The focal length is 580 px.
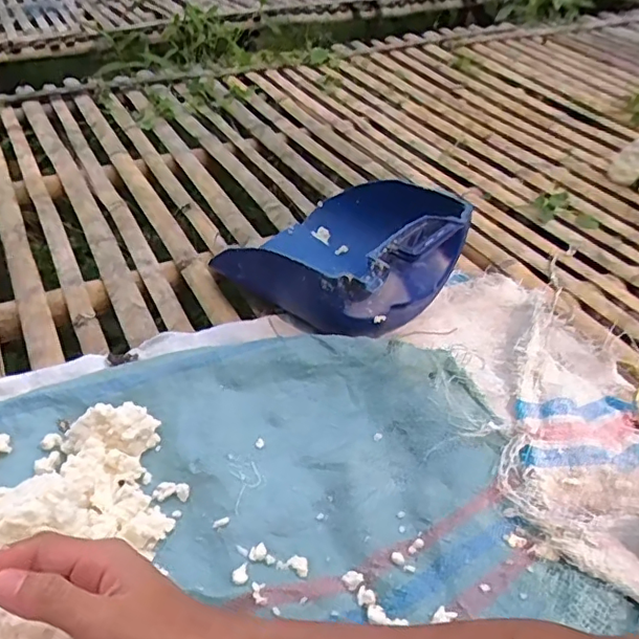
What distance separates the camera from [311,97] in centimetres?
150.1

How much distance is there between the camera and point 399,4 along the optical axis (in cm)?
213.2

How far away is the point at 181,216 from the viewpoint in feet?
3.58

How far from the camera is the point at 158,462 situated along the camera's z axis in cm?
66.1

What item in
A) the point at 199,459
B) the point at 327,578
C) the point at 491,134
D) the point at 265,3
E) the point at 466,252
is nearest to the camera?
the point at 327,578

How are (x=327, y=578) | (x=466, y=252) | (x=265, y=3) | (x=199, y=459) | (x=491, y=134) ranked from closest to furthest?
(x=327, y=578) → (x=199, y=459) → (x=466, y=252) → (x=491, y=134) → (x=265, y=3)

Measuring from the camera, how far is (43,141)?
130.7 cm

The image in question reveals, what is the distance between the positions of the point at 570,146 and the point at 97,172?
1.01 meters

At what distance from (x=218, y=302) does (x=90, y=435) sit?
1.008ft

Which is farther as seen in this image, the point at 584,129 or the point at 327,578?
the point at 584,129

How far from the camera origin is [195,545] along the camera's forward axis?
0.60 metres

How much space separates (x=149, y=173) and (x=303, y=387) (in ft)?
2.31

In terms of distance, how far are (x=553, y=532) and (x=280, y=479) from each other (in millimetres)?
285

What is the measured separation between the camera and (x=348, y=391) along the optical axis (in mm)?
727

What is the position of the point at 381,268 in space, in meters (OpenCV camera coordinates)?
(0.077, -0.063, 0.728)

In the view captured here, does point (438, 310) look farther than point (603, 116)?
No

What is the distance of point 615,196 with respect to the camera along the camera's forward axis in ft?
3.75

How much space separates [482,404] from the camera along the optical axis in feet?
2.33

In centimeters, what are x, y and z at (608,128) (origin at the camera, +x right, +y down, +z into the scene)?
(68.1, -45.1, 138.7)

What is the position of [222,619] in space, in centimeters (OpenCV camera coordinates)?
(-5.6, 17.5, 33.9)

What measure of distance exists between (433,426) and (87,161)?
96.4 centimetres

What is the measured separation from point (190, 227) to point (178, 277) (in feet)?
0.48
